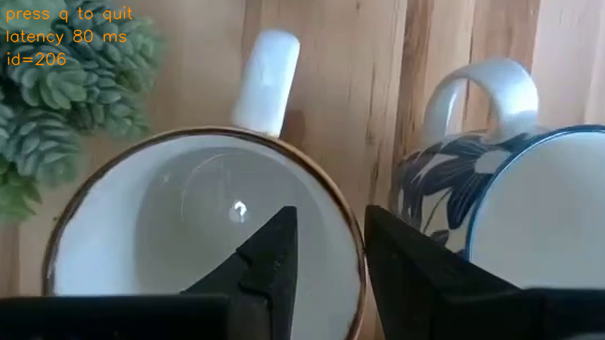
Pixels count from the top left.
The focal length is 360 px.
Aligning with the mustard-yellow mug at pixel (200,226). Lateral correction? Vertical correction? left 47 millimeters and down 14 millimeters
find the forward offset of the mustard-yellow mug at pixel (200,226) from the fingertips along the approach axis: 20 millimeters
